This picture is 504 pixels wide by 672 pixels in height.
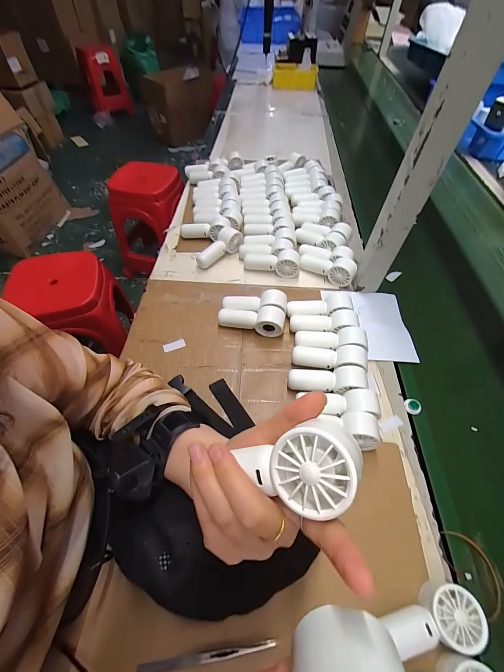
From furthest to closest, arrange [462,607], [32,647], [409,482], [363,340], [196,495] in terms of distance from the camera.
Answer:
[363,340] > [409,482] > [462,607] > [32,647] > [196,495]

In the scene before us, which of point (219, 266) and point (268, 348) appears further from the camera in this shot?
point (219, 266)

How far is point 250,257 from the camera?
574 millimetres

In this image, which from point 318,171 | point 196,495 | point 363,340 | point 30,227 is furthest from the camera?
point 30,227

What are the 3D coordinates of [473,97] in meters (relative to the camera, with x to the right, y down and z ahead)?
(0.239, -0.257, 0.308)

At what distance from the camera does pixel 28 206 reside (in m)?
1.511

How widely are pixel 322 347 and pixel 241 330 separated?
0.141m

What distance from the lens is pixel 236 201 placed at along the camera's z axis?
66.0cm

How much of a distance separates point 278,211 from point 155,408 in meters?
0.513

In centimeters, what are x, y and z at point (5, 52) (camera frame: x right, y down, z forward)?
(-154.4, -177.3, 178.3)

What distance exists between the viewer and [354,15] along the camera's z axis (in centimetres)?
151.6

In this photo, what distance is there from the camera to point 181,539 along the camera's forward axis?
0.250 metres

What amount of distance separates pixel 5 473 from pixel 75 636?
9.02 inches

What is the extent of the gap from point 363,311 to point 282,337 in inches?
6.61

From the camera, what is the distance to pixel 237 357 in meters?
0.466

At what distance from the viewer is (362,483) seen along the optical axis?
1.257 feet

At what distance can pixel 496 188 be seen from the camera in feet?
2.645

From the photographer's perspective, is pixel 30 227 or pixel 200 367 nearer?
pixel 200 367

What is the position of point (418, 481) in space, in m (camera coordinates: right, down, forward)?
(0.214, 0.186, 0.365)

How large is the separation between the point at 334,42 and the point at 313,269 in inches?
68.96

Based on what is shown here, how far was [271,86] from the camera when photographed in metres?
1.289

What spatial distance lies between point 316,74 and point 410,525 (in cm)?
168.0

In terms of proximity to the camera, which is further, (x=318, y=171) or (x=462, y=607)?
(x=318, y=171)
